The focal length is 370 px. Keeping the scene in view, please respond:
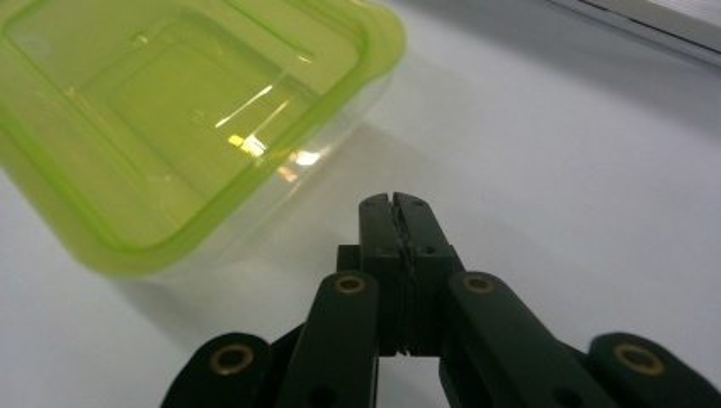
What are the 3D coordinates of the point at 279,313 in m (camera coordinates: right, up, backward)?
(-0.029, -0.040, -0.134)

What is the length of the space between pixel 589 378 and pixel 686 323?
0.11 metres

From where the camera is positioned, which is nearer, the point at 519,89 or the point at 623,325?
the point at 623,325

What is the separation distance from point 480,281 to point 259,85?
142 millimetres

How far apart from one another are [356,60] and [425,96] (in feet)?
0.12

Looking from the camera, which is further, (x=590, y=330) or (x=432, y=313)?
(x=590, y=330)

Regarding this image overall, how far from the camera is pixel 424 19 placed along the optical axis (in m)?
0.18

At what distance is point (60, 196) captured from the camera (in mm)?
156

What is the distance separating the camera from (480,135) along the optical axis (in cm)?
15.6

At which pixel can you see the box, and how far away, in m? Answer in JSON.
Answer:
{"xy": [170, 128], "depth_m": 0.166}

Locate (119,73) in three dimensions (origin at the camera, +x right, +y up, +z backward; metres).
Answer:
(-0.119, 0.064, -0.181)

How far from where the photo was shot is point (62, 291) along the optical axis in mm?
144

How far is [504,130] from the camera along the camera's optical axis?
0.513ft

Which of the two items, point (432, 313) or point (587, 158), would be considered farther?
point (587, 158)

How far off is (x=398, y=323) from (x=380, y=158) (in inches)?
3.53

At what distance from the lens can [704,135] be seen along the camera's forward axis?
14.8 centimetres

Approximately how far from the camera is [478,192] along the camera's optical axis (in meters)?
0.15

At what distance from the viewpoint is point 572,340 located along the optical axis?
0.12m
